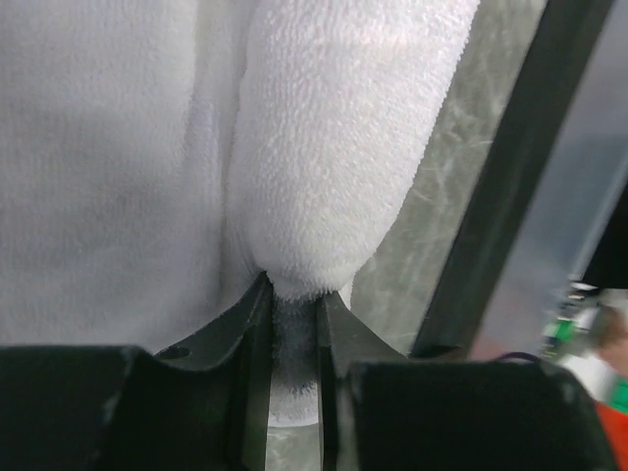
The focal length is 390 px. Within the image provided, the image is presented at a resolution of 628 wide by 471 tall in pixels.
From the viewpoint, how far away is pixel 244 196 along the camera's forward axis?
0.120 meters

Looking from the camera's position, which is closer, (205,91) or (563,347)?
(205,91)

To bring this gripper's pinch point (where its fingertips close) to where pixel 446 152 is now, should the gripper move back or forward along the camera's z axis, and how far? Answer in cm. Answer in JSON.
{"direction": "forward", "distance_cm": 8.7}

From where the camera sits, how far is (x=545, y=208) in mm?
397

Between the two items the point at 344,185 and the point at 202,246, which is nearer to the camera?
the point at 344,185

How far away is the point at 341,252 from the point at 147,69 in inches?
2.99

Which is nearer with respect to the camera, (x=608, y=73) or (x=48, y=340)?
(x=48, y=340)

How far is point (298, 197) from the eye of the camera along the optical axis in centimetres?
11.0

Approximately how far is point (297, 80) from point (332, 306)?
6.2cm

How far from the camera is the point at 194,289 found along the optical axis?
0.462ft

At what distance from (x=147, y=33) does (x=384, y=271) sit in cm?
17.9

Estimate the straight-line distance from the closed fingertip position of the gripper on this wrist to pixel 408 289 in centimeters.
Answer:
14.1

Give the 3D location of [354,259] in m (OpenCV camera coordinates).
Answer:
(0.014, 0.007, 0.124)

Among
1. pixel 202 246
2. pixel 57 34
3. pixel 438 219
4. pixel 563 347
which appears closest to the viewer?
pixel 57 34

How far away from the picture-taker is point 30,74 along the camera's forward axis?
91 mm

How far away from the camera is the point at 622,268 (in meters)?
0.836

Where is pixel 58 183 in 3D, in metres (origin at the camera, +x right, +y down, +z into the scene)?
(-0.069, -0.015, 0.103)

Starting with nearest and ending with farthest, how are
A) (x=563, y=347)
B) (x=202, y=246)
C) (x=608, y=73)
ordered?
(x=202, y=246) → (x=608, y=73) → (x=563, y=347)

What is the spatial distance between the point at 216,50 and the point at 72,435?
111mm

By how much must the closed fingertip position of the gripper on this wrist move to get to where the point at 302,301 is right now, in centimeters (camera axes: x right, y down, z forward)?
(0.3, 0.2, -3.2)

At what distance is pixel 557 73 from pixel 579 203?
268 millimetres

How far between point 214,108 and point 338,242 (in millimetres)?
57

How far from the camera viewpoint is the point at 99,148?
0.105 m

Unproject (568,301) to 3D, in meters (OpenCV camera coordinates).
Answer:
(0.451, 0.112, 0.669)

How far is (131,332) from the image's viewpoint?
133mm

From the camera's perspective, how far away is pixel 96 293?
0.400ft

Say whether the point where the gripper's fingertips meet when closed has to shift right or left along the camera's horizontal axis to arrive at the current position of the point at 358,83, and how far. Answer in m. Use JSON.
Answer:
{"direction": "right", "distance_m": 0.018}
